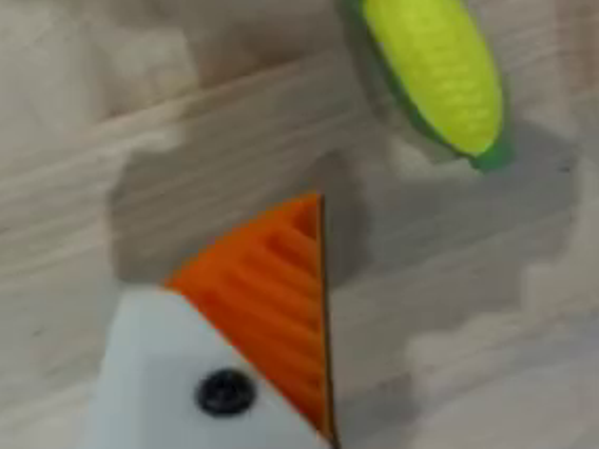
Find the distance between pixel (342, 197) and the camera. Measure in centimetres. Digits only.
30.4
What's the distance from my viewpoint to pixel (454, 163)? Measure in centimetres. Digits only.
31.0
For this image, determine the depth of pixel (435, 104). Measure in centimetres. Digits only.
27.8
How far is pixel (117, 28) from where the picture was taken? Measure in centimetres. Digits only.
28.1
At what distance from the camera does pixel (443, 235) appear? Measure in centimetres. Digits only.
31.3
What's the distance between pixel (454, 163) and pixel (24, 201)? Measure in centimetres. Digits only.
16.6
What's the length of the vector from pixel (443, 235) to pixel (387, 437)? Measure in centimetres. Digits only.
8.8
